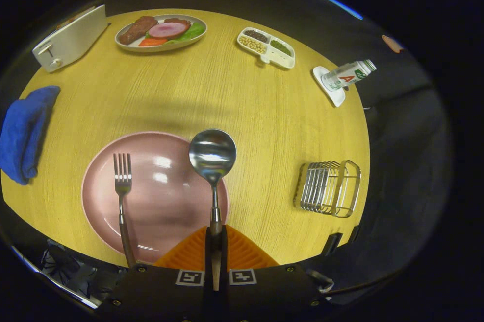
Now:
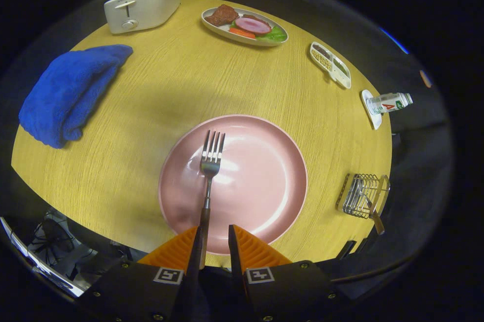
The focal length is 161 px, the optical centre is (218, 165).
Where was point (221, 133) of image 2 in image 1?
[125, 154]
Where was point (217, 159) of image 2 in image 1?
[128, 179]
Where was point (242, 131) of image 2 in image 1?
[148, 147]
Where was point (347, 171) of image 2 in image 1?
[301, 161]
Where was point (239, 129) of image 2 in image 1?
[145, 145]
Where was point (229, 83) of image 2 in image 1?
[135, 100]
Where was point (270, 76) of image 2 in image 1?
[181, 78]
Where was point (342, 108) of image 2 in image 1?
[284, 92]
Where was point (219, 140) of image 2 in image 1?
[126, 161]
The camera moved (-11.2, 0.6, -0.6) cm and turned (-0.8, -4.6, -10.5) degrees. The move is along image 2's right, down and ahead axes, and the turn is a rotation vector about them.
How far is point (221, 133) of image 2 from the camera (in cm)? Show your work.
Match in image 1: (125, 154)
Lens distortion: too large to triangulate
Estimated depth ≈ 21.0 cm
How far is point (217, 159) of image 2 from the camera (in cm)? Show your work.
Match in image 1: (128, 179)
Lens distortion: too large to triangulate
Estimated depth ≈ 21.2 cm
